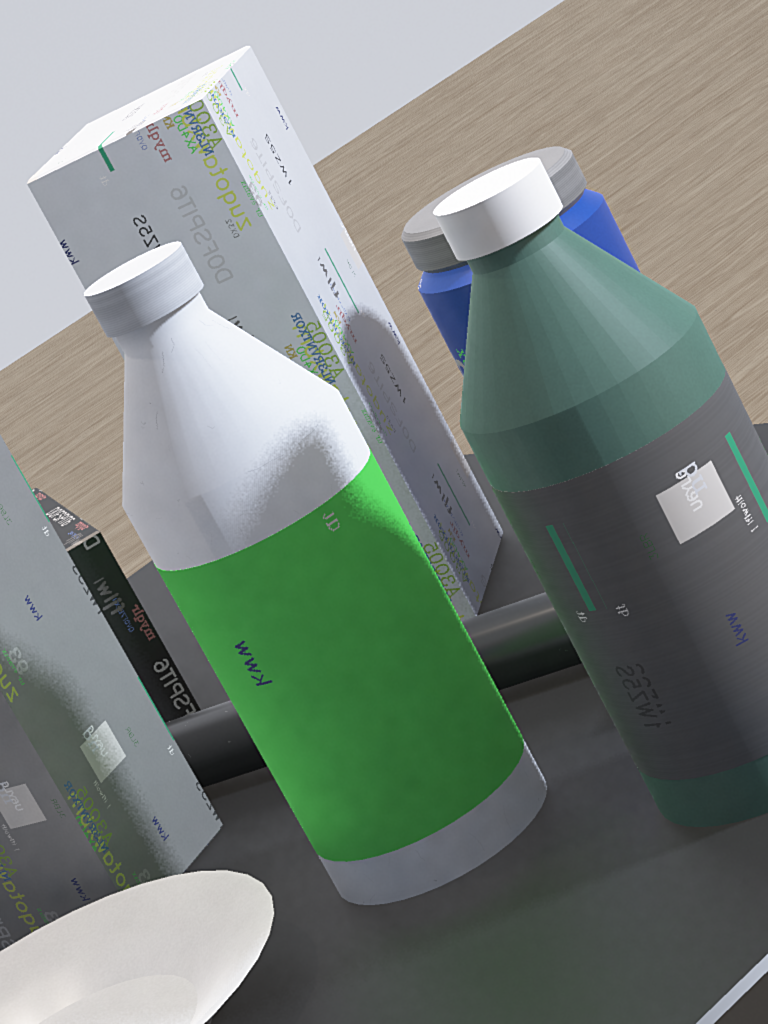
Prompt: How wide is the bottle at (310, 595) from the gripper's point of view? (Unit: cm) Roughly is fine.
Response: 7 cm

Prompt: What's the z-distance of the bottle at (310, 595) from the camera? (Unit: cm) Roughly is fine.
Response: 76 cm

